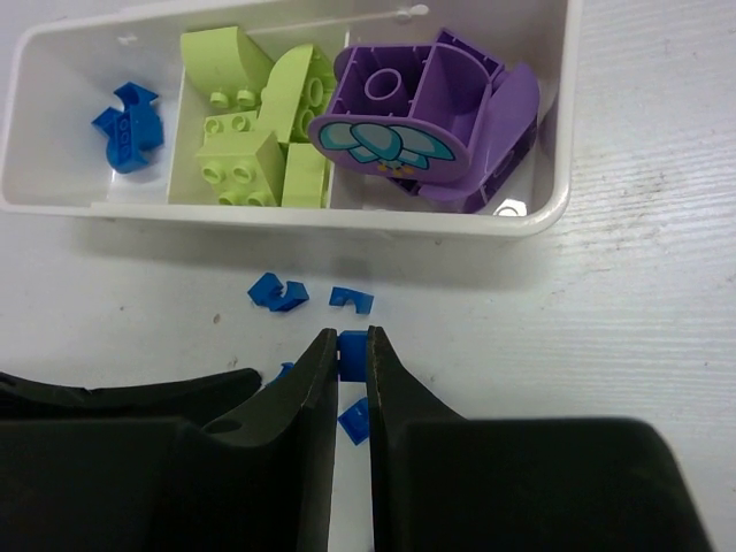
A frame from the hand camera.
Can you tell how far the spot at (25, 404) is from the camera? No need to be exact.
141 mm.
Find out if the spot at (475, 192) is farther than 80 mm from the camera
Yes.
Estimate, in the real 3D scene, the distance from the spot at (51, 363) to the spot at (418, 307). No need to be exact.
245 mm.
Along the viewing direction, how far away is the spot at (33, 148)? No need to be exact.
243 mm.
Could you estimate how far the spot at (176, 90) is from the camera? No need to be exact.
266 mm.
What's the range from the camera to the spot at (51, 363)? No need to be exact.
291 mm.
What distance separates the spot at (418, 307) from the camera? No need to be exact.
215 mm.
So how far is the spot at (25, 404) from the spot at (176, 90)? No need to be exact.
196 mm.
